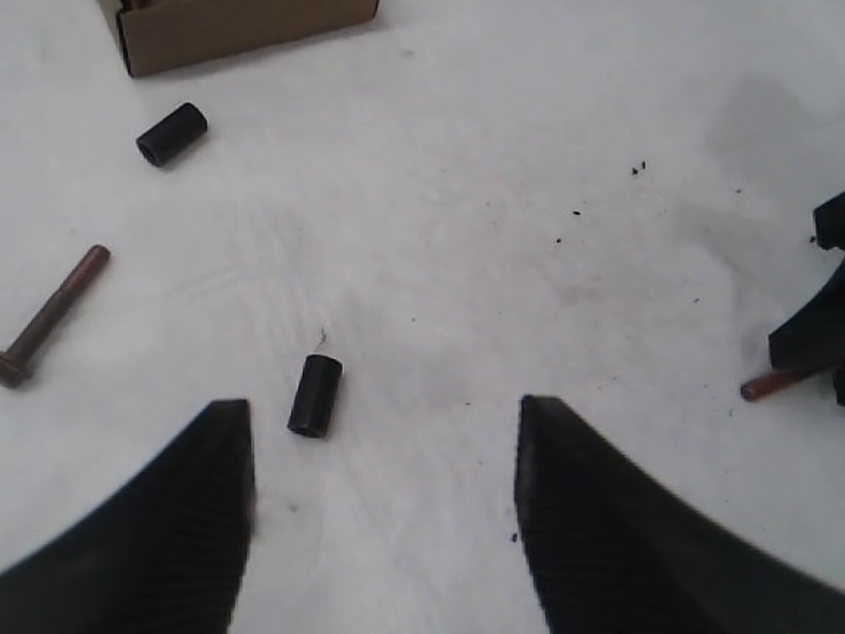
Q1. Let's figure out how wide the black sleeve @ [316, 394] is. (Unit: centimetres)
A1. 1.8 cm

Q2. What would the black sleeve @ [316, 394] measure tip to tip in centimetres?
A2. 3.6 cm

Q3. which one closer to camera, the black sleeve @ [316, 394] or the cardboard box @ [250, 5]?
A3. the black sleeve

